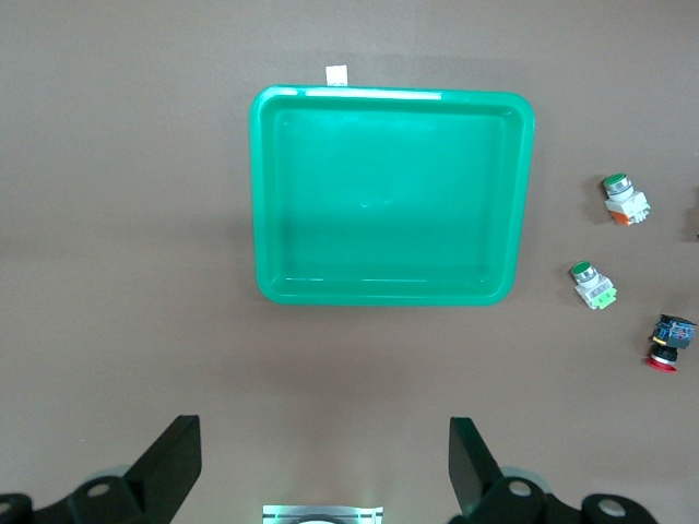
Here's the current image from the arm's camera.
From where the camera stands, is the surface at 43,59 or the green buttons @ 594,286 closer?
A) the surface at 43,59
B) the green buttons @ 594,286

A)

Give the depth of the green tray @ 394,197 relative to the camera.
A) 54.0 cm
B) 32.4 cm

A)

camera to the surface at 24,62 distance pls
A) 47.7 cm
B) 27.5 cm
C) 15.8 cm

A)

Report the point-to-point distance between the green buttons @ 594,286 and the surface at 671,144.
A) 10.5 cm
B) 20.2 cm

B)

